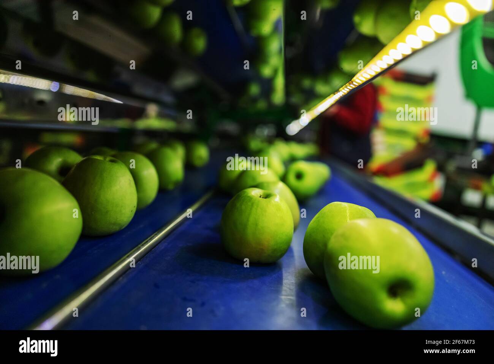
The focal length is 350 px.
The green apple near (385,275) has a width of seventy-six millimetres.
